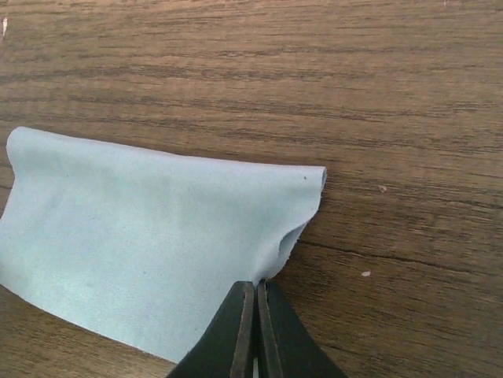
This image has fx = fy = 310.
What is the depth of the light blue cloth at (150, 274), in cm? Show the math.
True size ≈ 7.3 cm
Opposite edges: (141, 349), (167, 154)
Apparent size = √((167 − 141)² + (349 − 154)²) = 197 px
Distance from the camera = focal length × true size / apparent size = 310 × 7.3 / 197 = 11.5 cm
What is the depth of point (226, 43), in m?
0.123
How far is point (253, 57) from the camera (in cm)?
11.9
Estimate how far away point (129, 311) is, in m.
0.115
